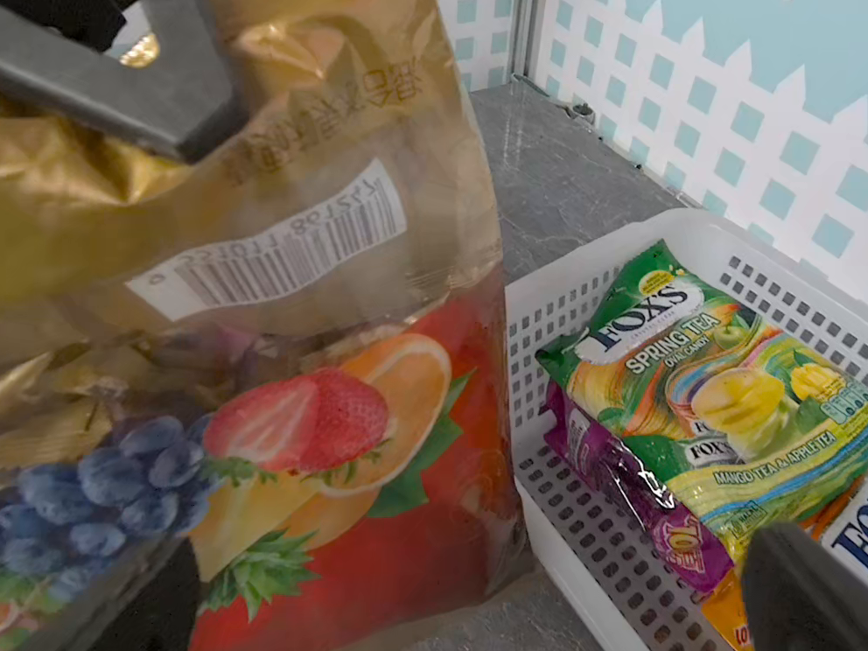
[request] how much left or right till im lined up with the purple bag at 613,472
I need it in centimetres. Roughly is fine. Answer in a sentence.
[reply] Centering the tool tip on the purple bag calls for a sideways translation of 8 cm right.
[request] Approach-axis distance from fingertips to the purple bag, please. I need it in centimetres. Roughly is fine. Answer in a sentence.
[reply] Measured along the approach axis, the fingertips are short of the purple bag by 19 cm.
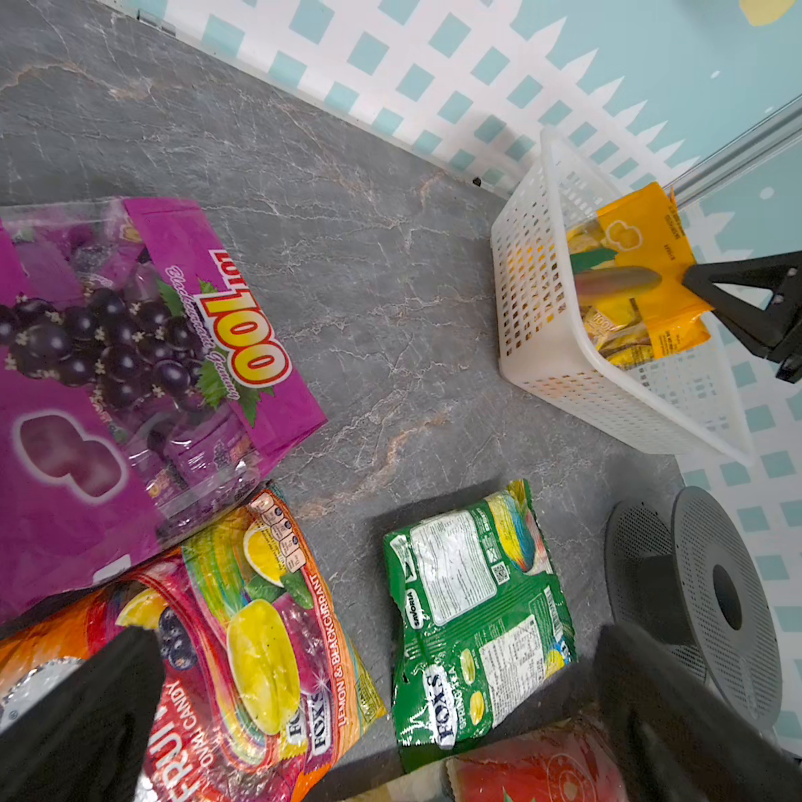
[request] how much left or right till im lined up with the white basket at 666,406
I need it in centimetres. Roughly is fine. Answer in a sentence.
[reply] Centering the tool tip on the white basket calls for a sideways translation of 27 cm right.
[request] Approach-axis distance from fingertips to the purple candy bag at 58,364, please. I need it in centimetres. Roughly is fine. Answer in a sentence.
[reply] Measured along the approach axis, the fingertips are short of the purple candy bag at 58,364 by 10 cm.
